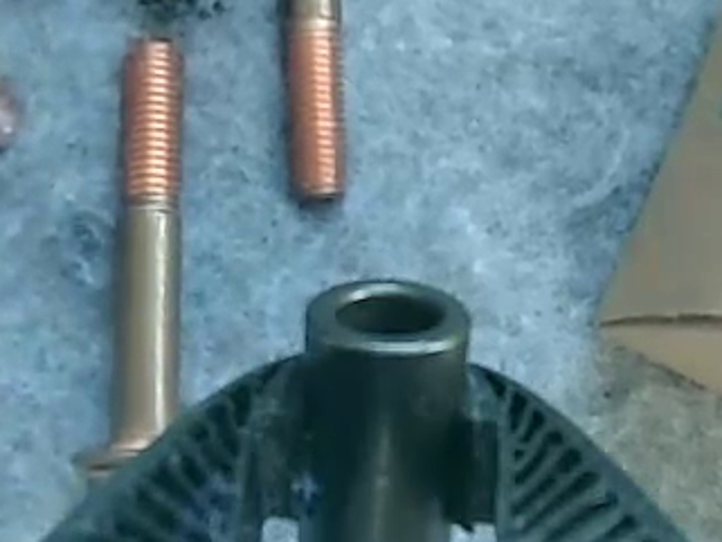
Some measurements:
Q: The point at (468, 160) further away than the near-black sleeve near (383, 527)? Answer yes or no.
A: yes
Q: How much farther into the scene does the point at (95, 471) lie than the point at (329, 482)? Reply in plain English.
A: The gap is 44 millimetres.
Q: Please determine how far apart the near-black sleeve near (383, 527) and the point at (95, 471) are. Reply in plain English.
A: They're about 61 millimetres apart.
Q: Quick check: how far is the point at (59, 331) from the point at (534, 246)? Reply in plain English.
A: ~79 millimetres
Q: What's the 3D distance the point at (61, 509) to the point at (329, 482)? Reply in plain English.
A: ~65 millimetres
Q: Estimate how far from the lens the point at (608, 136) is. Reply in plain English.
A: Looks like 179 millimetres.
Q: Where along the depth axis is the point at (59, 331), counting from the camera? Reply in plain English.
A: Somewhere near 164 millimetres.
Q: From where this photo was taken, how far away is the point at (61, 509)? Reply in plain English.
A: It's roughly 163 millimetres from the lens.
